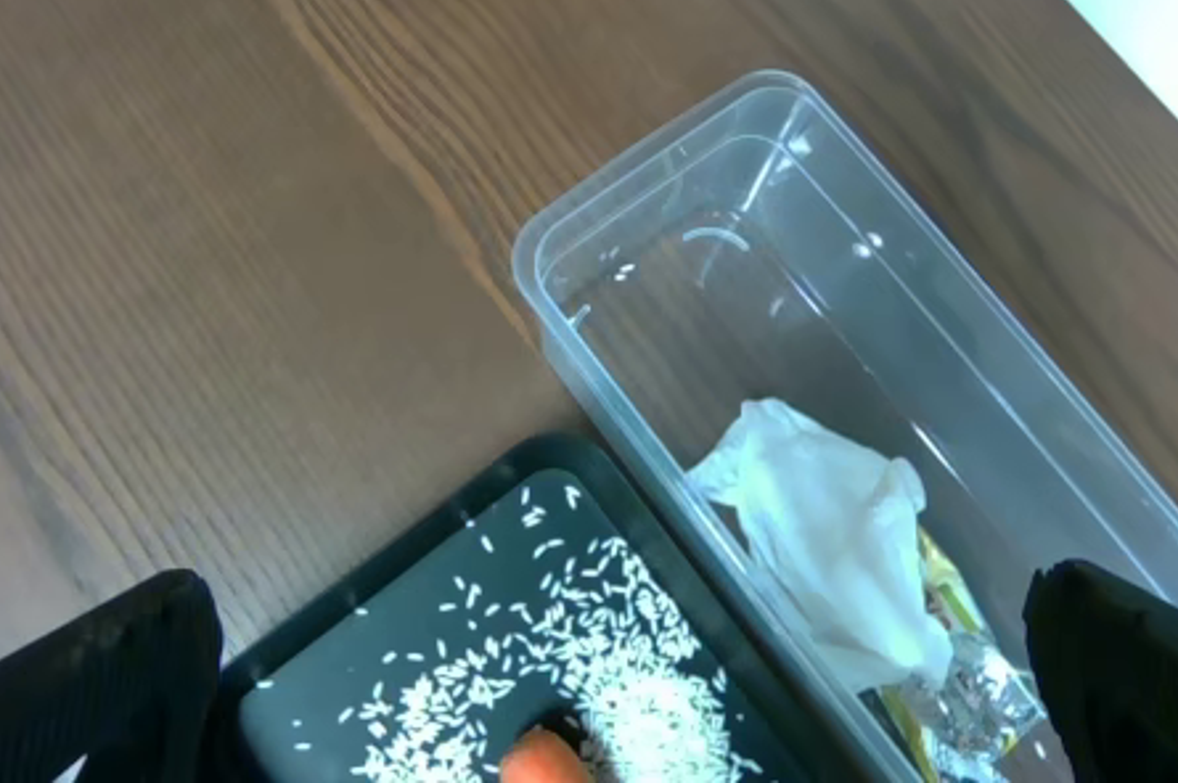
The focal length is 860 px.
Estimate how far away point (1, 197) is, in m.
0.36
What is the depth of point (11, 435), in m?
0.34
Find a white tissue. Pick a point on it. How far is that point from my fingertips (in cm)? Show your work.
Where the fingertips would meet: pixel (615, 611), depth ≈ 9.5 cm
White tissue: pixel (827, 501), depth ≈ 35.6 cm
Forward = object depth - fingertip depth = 35.6 - 9.5 = 26.1 cm
Right of the fingertips ≈ 8.5 cm
Down from the fingertips ≈ 4.7 cm
Distance = sqrt(forward^2 + right^2 + down^2) = sqrt(26.1^2 + 8.5^2 + 4.7^2) = 27.8 cm
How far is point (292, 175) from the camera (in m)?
0.39
